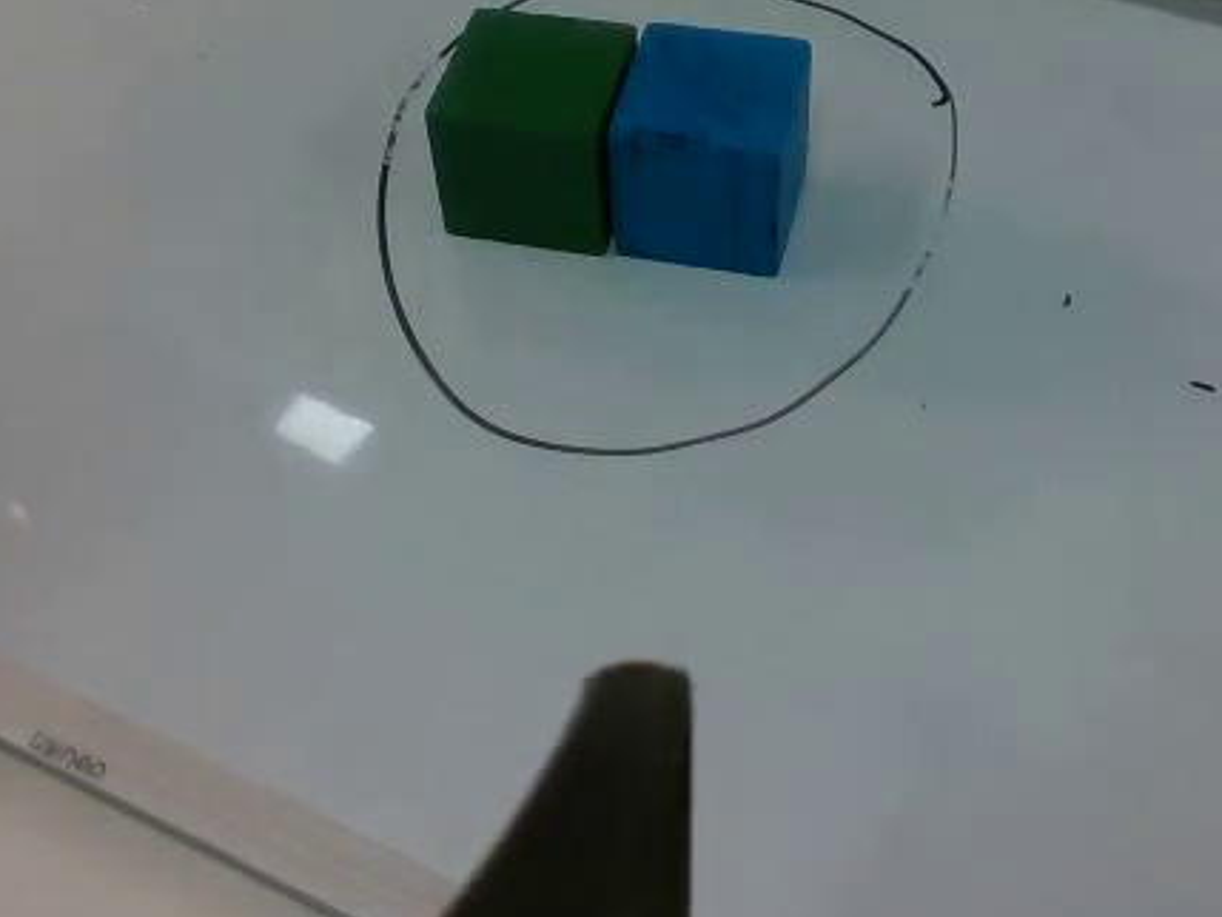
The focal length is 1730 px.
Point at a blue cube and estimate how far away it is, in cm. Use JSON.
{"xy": [713, 109], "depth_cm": 47.2}
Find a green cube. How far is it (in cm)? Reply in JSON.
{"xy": [517, 112], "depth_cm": 47.6}
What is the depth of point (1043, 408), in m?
0.466
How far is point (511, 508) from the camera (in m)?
0.449
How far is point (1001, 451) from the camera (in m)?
0.457
